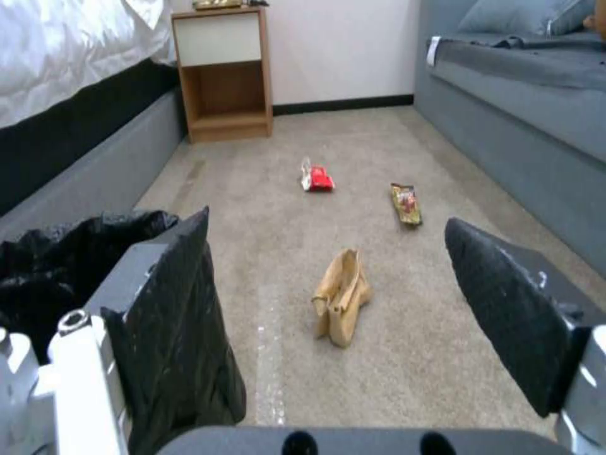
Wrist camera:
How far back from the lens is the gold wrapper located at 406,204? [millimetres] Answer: Approx. 955 mm.
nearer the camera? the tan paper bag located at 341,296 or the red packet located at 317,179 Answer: The tan paper bag.
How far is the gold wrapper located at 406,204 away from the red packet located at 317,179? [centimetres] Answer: Approx. 30 cm.
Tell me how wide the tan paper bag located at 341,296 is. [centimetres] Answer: Approx. 10 cm.
